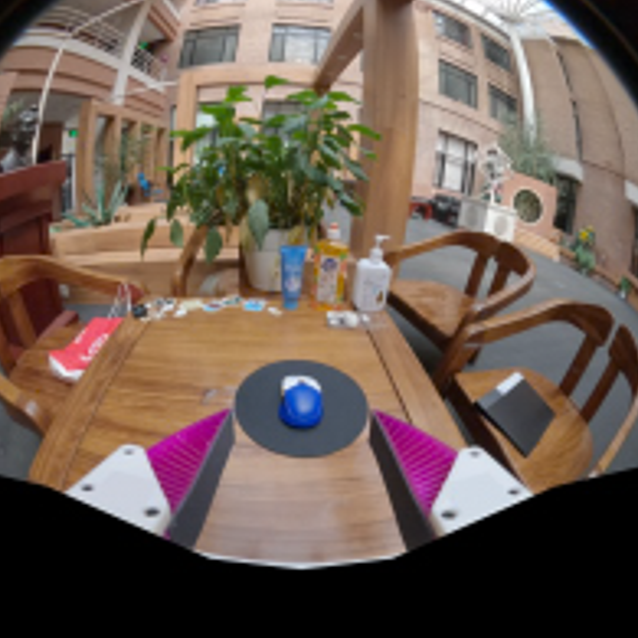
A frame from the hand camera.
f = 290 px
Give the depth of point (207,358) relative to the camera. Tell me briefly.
The camera sees point (207,358) at a depth of 51.6 centimetres.
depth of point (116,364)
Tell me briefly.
From the lens, point (116,364) is about 44.9 centimetres away.
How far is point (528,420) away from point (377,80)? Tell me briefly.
In the real scene, point (528,420) and point (377,80) are separated by 195.2 centimetres, point to point.
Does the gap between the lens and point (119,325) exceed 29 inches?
No.
